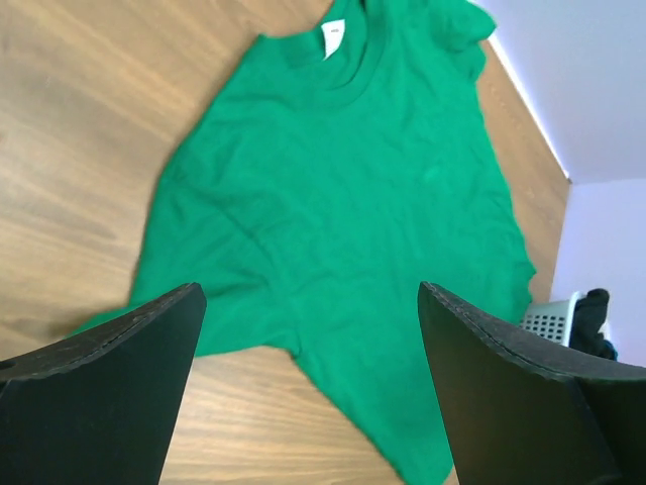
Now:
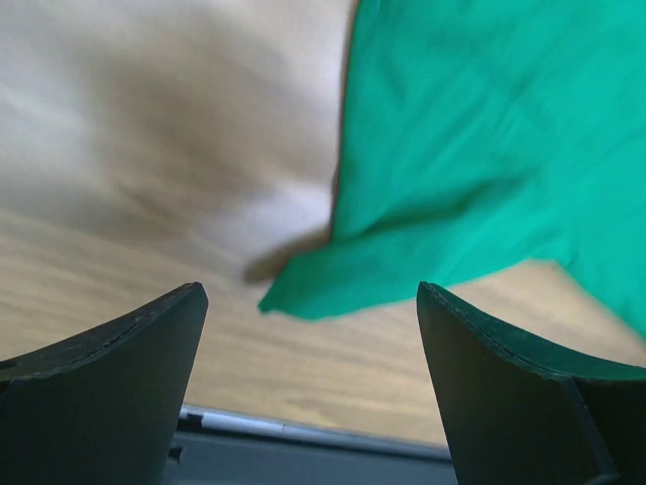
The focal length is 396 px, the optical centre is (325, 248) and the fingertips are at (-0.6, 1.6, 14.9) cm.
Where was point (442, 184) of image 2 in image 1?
[207, 278]
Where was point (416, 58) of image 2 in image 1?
[190, 203]
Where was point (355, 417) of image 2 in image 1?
out of view
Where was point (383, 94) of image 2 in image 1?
[171, 218]
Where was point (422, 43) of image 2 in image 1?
[193, 196]
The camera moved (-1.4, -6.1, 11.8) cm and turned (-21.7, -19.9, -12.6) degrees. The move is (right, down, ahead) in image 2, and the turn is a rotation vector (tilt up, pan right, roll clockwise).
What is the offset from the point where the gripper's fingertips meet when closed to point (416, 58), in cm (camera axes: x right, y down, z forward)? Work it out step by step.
Same point in image 1: (190, 203)
Lens distortion: small
Without the rotation = (190, 203) rotated by (21.7, 19.9, 12.6) degrees = (357, 26)
Parallax in x = 357 - 416 = -59 px
Pixels from centre = 357 - 325 = 32 px
Depth = (focal length * move right - pixels from centre * move ahead) / parallax = (396 * (-1.4) - 32 * 11.8) / (-59) = (-554.4 - 377.6) / (-59) = -932 / (-59) = 15.8 cm
Right of the camera = (x - centre x) * depth / focal length = (416 - 325) * 15.8 / 396 = 3.6 cm
Down from the camera = (y - centre y) * depth / focal length = (58 - 248) * 15.8 / 396 = -7.6 cm
From the fingertips = (right, down, depth) - fingertips = (3.6, -7.6, 15.8) - (-0.6, 1.6, 14.9) = (4.2, -9.2, 0.9) cm
If I closed now, would that point be between the fingertips? no
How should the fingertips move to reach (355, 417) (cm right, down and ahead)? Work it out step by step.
Same point in image 1: out of view, so can't triangulate
Estimated depth ≈ 26.9 cm
Right of the camera = (x - centre x) * depth / focal length = (355 - 325) * 26.9 / 396 = 2.0 cm
Down from the camera = (y - centre y) * depth / focal length = (417 - 248) * 26.9 / 396 = 11.5 cm
From the fingertips = (right, down, depth) - fingertips = (2.0, 11.5, 26.9) - (-0.6, 1.6, 14.9) = (2.6, 9.9, 12.0) cm
If I closed now, would that point be between the fingertips? no
